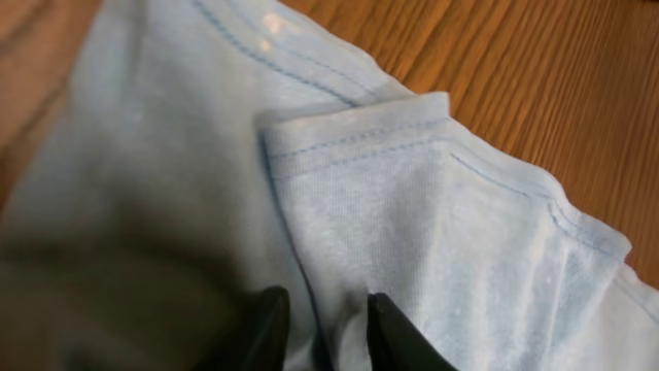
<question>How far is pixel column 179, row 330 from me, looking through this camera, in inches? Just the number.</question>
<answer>3.4</answer>
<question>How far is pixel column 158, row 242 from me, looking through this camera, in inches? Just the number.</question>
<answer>3.3</answer>
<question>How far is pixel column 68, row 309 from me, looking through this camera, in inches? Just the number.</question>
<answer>3.0</answer>
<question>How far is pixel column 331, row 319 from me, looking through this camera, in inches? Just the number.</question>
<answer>4.1</answer>
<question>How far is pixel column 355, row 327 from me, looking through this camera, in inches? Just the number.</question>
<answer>4.2</answer>
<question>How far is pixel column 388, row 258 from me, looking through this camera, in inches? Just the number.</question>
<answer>4.5</answer>
